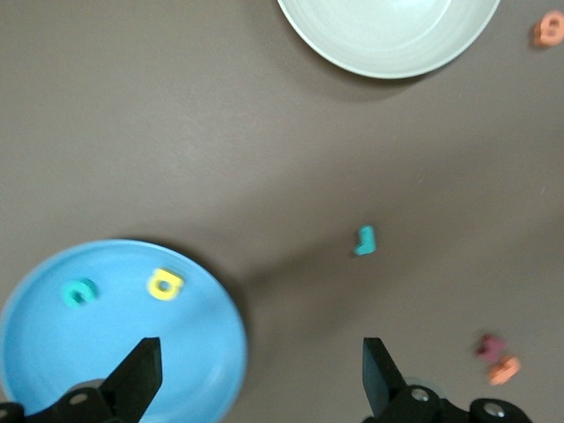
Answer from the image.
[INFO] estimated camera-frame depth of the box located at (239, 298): no box in this image
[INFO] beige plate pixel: (387, 36)
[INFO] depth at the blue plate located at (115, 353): 30 cm
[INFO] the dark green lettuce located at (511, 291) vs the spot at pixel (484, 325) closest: not in this picture
